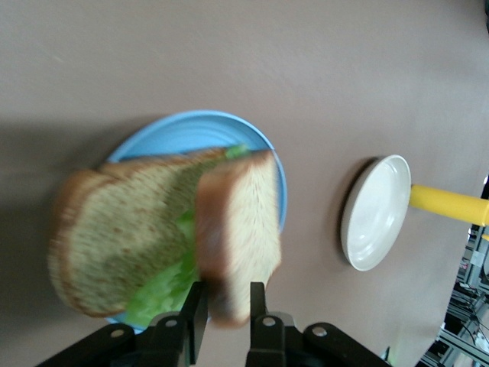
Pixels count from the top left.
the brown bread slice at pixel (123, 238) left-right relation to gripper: Left
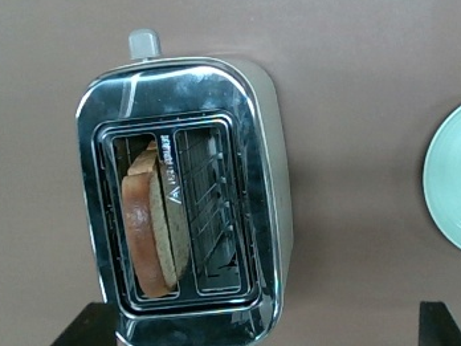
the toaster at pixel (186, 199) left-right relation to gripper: Left
